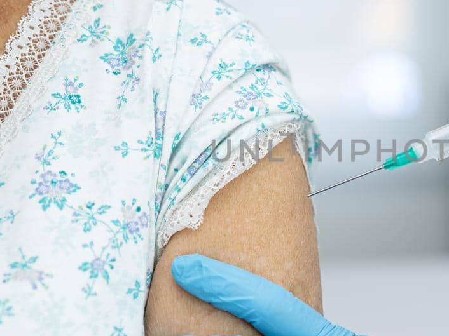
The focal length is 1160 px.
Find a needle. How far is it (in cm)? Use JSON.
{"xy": [345, 181], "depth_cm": 48.2}
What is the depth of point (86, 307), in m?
0.427
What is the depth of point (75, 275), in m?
0.430
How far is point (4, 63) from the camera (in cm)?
46.5
